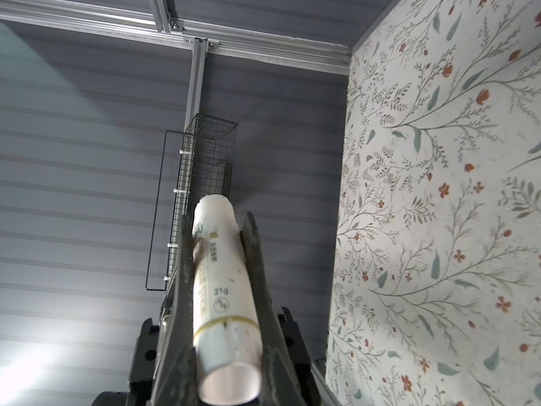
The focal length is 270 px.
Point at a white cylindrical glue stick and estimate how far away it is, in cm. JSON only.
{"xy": [226, 332], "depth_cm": 8.7}
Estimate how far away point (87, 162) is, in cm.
66.9
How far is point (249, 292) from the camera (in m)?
0.104
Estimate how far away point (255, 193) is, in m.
0.700
